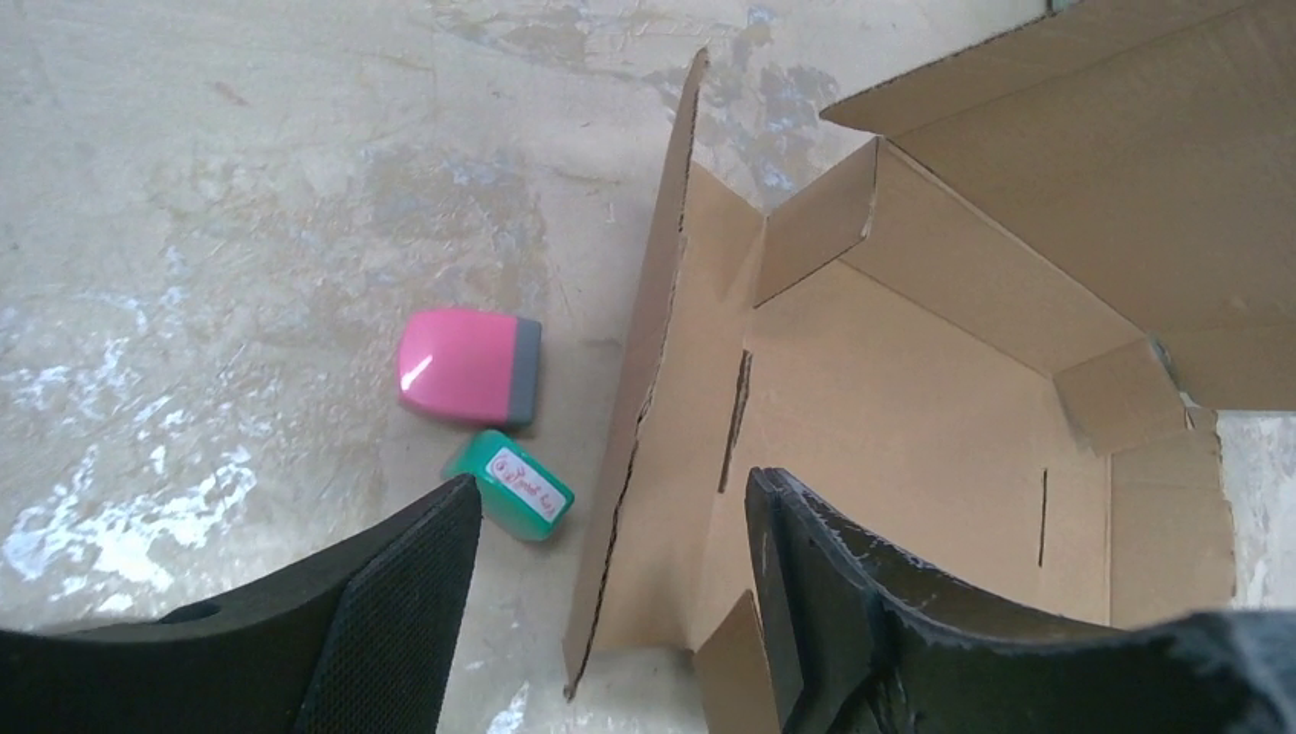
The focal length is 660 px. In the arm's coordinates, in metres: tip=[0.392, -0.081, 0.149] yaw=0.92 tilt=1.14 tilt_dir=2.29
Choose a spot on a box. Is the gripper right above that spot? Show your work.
Box: pixel (969, 337)
Spot straight below the gripper: (533, 501)
Error right in the picture ≈ 0.252 m
Error up in the picture ≈ 0.099 m
Picture right, in the arm's axes = (cos(yaw), sin(yaw)) = (cos(0.92), sin(0.92)) = (0.606, 0.796)
Picture up, in the arm's axes = (-sin(yaw), cos(yaw)) = (-0.796, 0.606)
Move = error right × picture right + error up × picture up = 0.252 × (0.606, 0.796) + 0.099 × (-0.796, 0.606) = (0.074, 0.261) m
Goal = tip + move = (0.392, -0.081) + (0.074, 0.261) = (0.466, 0.180) m
Length of the move = √(0.074² + 0.261²) = 0.271 m
Lined up (within 0.02 m)? 0.271 ≥ 0.02, so no
